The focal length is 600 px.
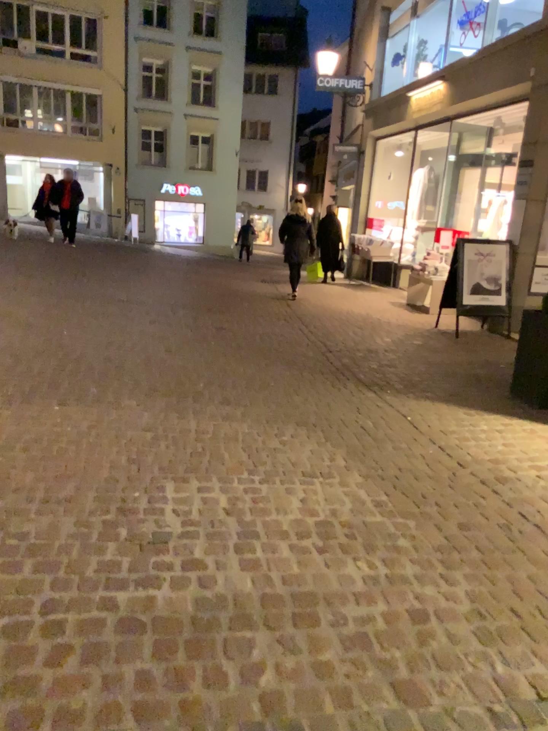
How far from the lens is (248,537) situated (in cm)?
244

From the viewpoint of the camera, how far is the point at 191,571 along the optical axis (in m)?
2.17

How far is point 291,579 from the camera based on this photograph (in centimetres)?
218

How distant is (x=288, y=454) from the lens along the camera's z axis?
11.0 ft

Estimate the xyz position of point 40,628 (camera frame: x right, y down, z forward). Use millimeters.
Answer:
(-703, 817, 1816)

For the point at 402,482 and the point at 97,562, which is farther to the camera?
the point at 402,482

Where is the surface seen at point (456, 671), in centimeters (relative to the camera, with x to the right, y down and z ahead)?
(56, 96, 183)

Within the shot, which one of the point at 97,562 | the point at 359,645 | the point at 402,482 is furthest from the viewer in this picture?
the point at 402,482

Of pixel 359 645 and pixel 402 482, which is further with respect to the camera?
pixel 402 482

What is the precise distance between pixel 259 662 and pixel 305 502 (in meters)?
1.06

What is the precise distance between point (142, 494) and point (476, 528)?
4.97 ft

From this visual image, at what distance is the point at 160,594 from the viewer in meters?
2.03

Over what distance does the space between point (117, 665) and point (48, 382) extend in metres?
2.59

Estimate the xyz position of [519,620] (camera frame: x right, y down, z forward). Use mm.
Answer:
(865, 919, 2109)

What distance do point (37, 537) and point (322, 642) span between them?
3.75 feet

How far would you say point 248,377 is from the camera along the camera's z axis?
468 cm

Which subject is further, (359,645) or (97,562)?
(97,562)

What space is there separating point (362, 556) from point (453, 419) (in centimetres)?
199

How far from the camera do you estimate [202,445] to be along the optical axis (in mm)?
3328

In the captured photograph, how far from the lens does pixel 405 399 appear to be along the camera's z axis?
4508 mm

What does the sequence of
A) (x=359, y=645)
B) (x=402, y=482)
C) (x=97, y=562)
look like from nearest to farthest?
(x=359, y=645) → (x=97, y=562) → (x=402, y=482)

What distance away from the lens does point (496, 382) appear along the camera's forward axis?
16.2 feet

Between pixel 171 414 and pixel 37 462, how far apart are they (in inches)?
39.3
